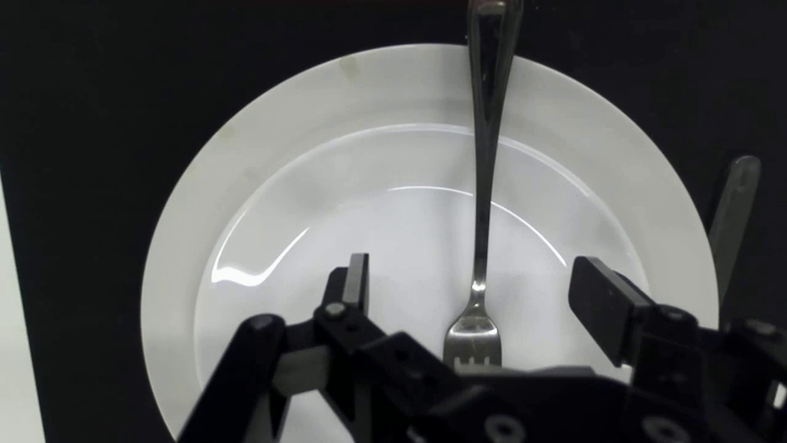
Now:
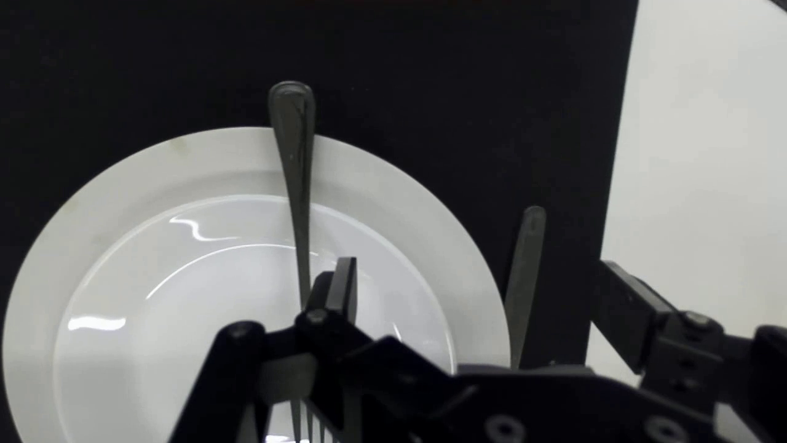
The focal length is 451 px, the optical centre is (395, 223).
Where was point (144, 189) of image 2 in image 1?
[306, 117]
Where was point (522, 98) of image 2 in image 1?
[747, 23]
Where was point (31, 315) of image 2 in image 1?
[169, 260]
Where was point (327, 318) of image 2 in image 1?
on the gripper
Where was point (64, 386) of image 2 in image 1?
[200, 342]
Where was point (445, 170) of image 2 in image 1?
[643, 110]
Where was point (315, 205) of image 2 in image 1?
[504, 140]
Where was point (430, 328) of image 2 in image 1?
hidden
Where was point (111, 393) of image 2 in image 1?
hidden
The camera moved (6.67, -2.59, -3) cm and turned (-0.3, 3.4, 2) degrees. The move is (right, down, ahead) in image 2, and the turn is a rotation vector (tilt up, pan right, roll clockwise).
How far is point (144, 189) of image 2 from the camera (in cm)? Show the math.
Same point in image 1: (306, 117)
Lens distortion: small
Corrected for the turn = (306, 117) rotated by (0.3, -3.4, -2) degrees = (274, 117)
Parallax in x = 274 − 144 = 130 px
Pixels from centre = 274 − 395 = -121 px
Depth = (focal length × move right − pixels from centre × move ahead) ÷ parallax = (451 × 6.67 − (-121) × (-3)) ÷ 130 = (3008.17 − 363) ÷ 130 = 2645.17 ÷ 130 = 20.3 cm
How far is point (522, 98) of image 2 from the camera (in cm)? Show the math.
Same point in image 1: (747, 23)
Lens distortion: small
Corrected for the turn = (747, 23) rotated by (0.3, -3.4, -2) degrees = (700, 17)
Parallax in x = 700 − 522 = 178 px
Pixels from centre = 700 − 395 = 305 px
Depth = (focal length × move right − pixels from centre × move ahead) ÷ parallax = (451 × 6.67 − 305 × (-3)) ÷ 178 = (3008.17 − (-915)) ÷ 178 = 3923.17 ÷ 178 = 22.0 cm
